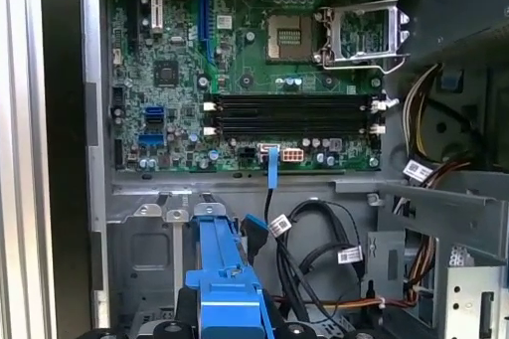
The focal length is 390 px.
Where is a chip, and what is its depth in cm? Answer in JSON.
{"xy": [166, 70], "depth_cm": 34.5}
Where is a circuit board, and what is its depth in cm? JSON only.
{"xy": [239, 33], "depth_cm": 34.5}
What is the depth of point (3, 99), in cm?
35.8
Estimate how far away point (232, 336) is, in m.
0.11
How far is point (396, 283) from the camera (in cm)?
33.2
